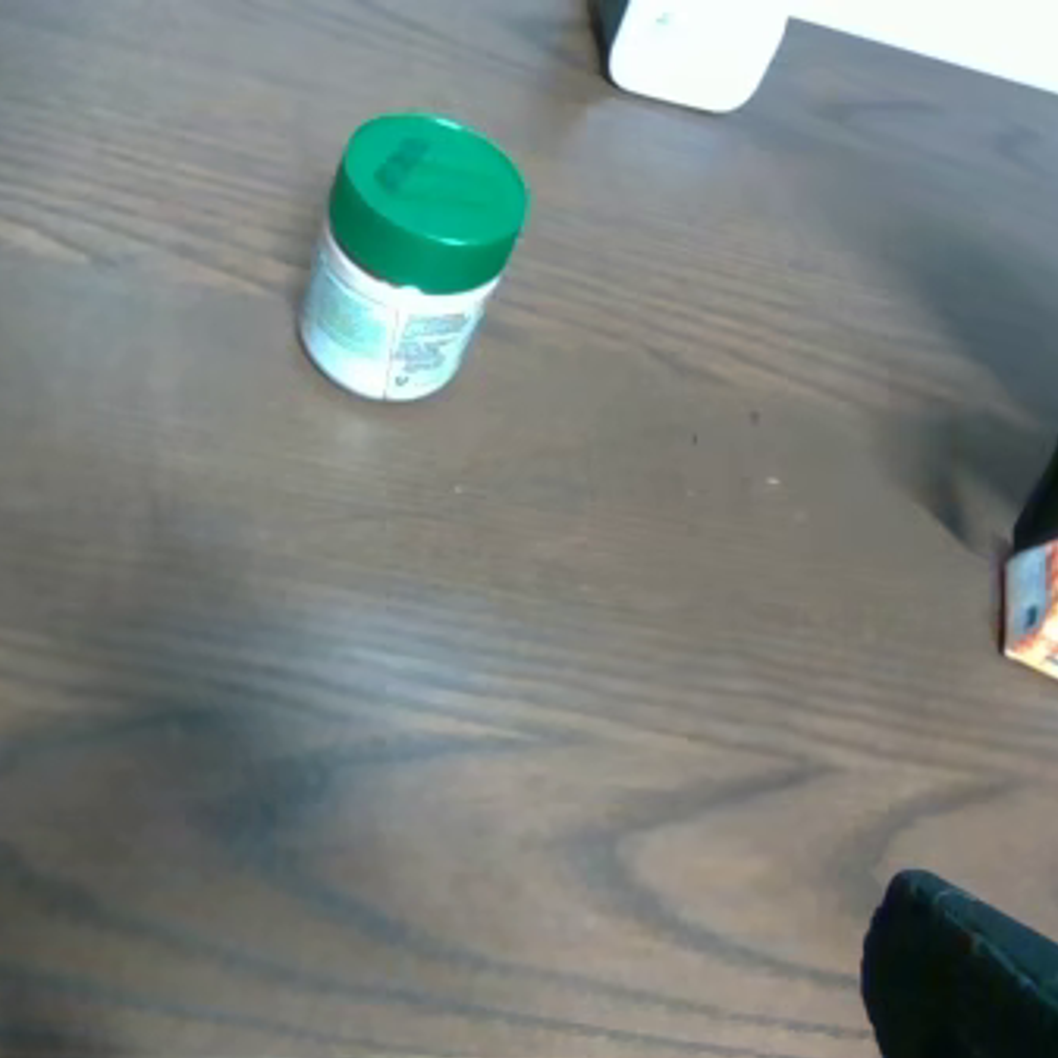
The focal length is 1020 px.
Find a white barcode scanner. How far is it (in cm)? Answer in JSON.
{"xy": [689, 48], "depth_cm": 53.3}
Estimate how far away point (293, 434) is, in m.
0.38
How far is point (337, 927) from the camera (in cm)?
29.2
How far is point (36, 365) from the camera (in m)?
0.36
